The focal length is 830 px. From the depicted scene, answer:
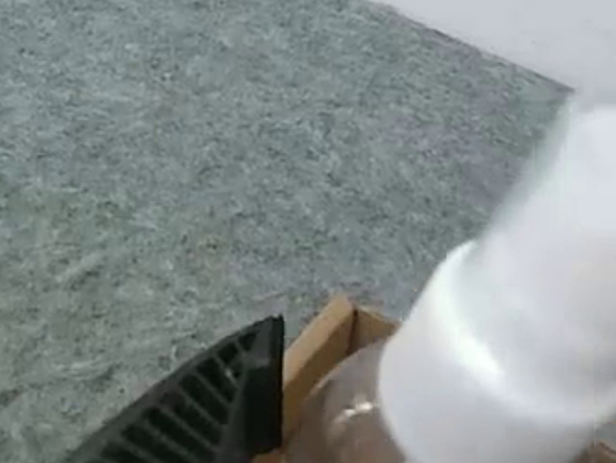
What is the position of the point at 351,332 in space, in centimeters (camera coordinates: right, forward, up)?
(1.0, 18.6, -2.3)

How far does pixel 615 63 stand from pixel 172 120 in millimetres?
188

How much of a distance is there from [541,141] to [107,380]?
0.195 meters

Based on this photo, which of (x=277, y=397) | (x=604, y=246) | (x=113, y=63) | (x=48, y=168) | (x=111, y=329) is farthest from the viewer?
(x=113, y=63)

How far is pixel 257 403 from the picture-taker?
11.3cm

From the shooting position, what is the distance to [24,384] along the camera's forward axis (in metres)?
0.227

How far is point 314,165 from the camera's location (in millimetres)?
302

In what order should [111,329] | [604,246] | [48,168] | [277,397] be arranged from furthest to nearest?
[48,168] > [111,329] > [277,397] > [604,246]

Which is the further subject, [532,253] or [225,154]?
[225,154]

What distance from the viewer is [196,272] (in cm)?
26.0

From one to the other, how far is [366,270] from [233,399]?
0.164 metres

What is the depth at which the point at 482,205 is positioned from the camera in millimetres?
300

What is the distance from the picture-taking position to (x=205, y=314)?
250mm

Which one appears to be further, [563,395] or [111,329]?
[111,329]

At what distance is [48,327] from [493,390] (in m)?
0.177

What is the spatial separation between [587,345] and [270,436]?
46 millimetres

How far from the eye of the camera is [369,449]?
0.105m

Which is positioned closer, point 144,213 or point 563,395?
point 563,395

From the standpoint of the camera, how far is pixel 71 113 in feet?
0.995

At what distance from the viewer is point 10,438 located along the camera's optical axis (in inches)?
8.52

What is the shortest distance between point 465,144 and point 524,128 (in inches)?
1.26

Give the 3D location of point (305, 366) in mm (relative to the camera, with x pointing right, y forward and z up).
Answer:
(0, 174, -28)

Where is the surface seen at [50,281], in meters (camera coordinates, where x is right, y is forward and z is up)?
(-0.074, 0.251, -0.014)
